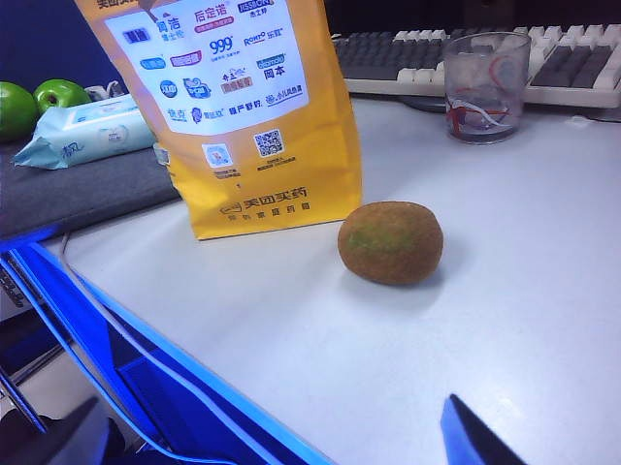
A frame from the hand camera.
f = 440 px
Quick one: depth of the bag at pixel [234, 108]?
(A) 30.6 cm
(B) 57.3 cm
A
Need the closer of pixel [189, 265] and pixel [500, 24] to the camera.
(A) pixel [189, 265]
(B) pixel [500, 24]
A
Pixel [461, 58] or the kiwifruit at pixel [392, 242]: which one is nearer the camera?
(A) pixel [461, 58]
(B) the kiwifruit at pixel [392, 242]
B
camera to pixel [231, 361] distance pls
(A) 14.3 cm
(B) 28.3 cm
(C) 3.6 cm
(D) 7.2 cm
B
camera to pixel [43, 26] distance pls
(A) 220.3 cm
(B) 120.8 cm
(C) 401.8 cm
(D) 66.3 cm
D
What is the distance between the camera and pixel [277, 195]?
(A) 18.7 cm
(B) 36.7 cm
B
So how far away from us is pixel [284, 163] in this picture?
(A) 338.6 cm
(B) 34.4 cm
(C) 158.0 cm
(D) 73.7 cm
B
